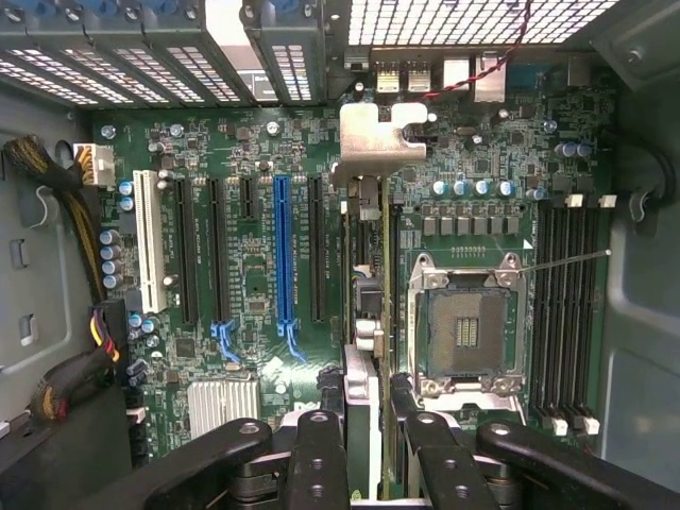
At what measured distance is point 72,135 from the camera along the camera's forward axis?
9.64 inches

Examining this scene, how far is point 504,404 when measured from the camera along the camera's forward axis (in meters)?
0.265

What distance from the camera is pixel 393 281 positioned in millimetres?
265

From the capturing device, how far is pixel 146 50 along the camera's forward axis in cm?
16.0

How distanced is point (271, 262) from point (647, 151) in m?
0.228

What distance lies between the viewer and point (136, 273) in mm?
263

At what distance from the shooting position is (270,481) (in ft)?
0.315

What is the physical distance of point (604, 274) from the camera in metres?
0.268

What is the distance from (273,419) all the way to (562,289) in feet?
0.674

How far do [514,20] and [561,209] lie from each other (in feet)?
0.388

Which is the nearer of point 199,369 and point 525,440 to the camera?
point 525,440

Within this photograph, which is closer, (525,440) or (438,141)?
(525,440)

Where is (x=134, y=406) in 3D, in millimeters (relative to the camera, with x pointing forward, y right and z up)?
(267, -132, -94)

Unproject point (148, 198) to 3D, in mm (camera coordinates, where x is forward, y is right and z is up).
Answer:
(245, -112, 37)

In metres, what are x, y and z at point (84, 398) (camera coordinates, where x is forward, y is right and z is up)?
(0.221, -0.136, -0.074)

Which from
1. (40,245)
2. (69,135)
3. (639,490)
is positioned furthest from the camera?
(69,135)

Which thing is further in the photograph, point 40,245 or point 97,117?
point 97,117

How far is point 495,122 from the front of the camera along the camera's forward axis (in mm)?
254

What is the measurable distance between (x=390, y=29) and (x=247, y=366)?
0.690 feet

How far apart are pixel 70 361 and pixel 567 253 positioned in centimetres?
29.1

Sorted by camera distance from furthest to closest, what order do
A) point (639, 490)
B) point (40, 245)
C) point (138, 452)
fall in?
point (138, 452) > point (40, 245) > point (639, 490)

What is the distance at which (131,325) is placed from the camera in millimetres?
262

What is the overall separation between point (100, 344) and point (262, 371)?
9.6 cm
